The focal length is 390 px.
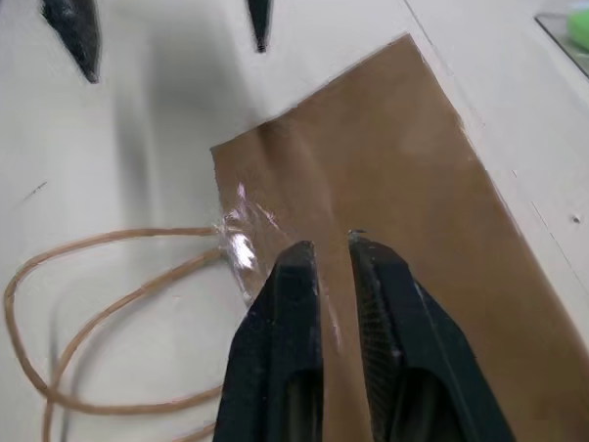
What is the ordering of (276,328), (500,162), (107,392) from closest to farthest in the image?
(276,328), (107,392), (500,162)

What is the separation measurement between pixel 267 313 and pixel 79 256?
158mm

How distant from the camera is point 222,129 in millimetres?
255

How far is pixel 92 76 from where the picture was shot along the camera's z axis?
15.4 centimetres

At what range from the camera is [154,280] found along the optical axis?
0.194 metres

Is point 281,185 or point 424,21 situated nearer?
point 281,185

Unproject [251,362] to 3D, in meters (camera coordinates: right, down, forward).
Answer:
(-0.007, 0.023, 0.062)

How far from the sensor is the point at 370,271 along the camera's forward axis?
0.250ft

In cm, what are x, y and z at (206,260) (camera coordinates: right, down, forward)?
(-4.7, 2.1, 20.6)

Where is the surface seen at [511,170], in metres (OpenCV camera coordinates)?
(0.180, -0.042, 0.318)

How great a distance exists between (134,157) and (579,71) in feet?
1.621

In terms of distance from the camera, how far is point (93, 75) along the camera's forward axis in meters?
0.155

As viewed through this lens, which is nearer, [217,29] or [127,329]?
[127,329]

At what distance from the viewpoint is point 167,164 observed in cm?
23.3

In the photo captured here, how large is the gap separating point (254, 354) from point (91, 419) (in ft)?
0.456

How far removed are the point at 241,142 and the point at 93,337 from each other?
142 millimetres

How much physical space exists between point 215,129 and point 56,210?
4.17 inches

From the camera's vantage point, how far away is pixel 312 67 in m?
0.309

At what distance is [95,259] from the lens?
191 millimetres

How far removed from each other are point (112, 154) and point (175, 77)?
8.0 cm

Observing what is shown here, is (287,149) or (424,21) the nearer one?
(287,149)

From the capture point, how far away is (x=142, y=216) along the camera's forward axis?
0.690 ft

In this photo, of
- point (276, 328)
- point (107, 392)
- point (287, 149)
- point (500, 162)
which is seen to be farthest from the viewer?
point (500, 162)
